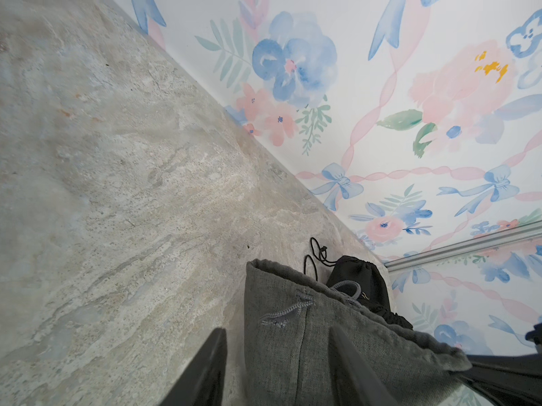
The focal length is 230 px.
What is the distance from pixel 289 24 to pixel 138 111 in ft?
0.87

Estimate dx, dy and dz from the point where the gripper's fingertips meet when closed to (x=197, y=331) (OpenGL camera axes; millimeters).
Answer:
(-85, -82, -160)

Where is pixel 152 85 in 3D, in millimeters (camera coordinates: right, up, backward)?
(-171, 160, -339)

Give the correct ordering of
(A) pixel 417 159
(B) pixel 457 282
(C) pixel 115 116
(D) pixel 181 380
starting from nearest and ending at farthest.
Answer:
(D) pixel 181 380
(C) pixel 115 116
(A) pixel 417 159
(B) pixel 457 282

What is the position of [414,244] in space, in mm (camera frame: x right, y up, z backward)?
(518, -141, -802)

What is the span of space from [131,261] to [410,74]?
51.2 cm

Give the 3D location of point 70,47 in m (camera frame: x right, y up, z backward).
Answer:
(-0.228, 0.167, -0.271)

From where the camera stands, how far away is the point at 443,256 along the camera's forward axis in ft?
2.61

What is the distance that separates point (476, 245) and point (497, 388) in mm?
806

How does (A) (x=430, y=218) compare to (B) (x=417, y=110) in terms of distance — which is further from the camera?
(A) (x=430, y=218)

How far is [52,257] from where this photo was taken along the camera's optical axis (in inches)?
7.60

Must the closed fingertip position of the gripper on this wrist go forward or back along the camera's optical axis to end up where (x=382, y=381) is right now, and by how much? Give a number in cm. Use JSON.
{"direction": "forward", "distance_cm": 6.9}

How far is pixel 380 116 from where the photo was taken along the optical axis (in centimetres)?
47.0

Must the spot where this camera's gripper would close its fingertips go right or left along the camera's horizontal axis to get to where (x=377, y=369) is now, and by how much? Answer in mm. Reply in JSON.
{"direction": "right", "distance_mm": 76}

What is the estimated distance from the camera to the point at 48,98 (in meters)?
0.23

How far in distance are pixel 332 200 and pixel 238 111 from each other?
0.35 m

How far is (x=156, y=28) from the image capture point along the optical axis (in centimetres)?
38.6

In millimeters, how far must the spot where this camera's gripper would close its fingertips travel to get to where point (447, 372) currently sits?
145

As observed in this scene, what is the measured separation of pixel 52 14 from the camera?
10.68 inches

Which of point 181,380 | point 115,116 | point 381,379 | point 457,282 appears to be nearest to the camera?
point 181,380

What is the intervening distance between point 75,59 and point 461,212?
0.91 meters

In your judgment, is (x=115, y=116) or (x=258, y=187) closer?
(x=115, y=116)

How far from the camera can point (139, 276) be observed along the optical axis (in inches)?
9.20

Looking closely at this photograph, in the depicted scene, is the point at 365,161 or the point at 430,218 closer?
the point at 365,161

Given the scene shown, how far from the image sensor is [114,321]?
8.10 inches

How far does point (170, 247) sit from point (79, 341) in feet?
0.35

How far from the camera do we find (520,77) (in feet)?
1.31
